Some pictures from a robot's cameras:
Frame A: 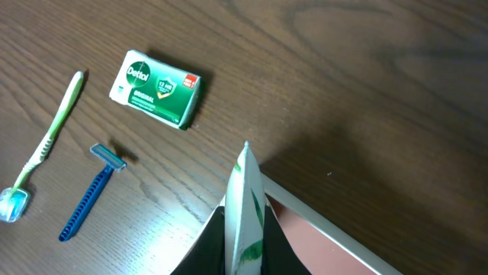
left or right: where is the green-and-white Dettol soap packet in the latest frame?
Left
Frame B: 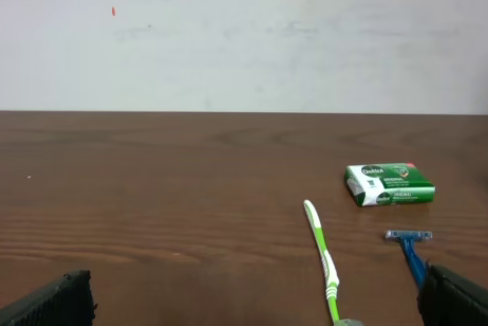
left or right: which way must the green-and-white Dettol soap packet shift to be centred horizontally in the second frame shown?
Left
